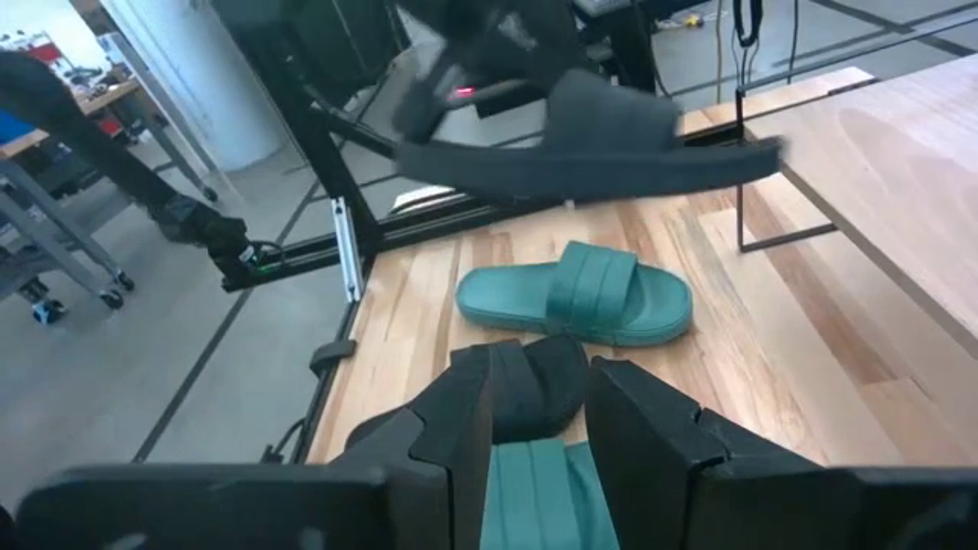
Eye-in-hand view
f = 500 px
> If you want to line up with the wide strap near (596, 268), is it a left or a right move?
right
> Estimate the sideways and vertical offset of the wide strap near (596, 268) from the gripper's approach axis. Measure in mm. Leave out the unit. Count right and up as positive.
94, -108
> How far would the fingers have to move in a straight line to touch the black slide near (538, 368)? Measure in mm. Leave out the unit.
353
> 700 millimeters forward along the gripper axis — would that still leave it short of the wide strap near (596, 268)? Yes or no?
no
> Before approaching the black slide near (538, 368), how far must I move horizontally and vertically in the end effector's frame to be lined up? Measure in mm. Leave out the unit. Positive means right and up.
33, -182
